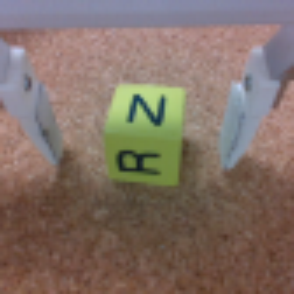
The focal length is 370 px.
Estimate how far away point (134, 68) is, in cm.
24.8
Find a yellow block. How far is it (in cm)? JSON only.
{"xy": [145, 134], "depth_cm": 15.7}
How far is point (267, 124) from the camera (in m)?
0.208
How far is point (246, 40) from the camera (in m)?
0.269
